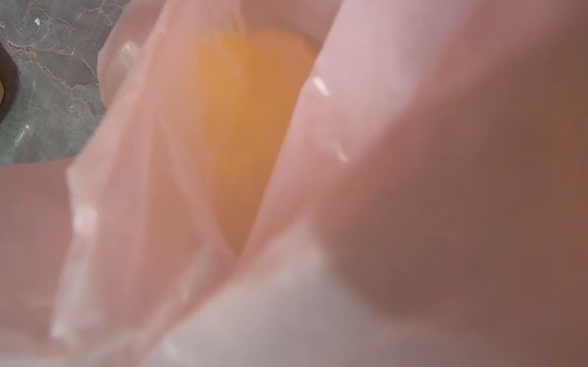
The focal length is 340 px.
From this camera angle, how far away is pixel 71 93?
18.8 centimetres

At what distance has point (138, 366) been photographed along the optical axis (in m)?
0.080

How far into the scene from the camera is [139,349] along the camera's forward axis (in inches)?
3.09

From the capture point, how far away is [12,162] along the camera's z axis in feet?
0.653

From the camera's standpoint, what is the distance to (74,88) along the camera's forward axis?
0.187 metres

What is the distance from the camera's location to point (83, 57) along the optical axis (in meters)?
0.186

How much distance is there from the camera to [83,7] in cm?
18.8

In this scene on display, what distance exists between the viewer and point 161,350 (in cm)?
8.5

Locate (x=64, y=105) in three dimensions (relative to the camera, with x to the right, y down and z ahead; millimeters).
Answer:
(-136, -43, 189)

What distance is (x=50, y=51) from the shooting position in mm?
194
